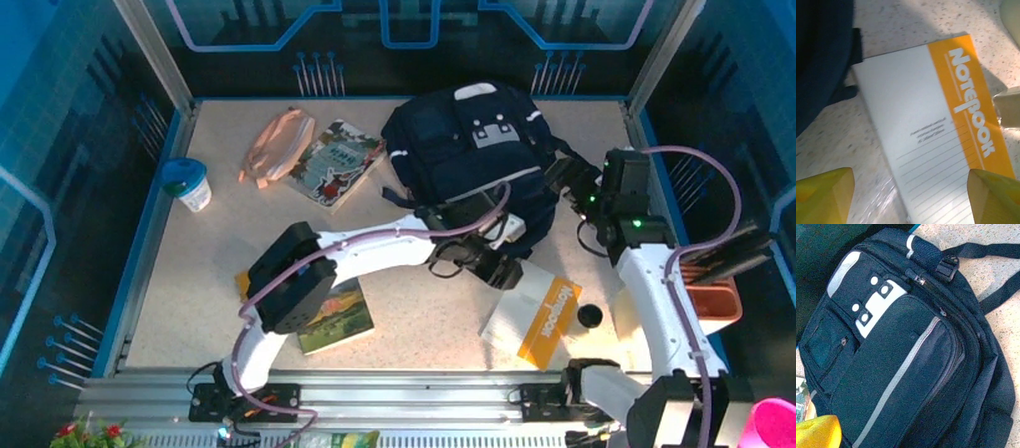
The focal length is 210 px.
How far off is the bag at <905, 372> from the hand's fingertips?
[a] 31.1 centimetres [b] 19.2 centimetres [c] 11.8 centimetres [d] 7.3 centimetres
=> b
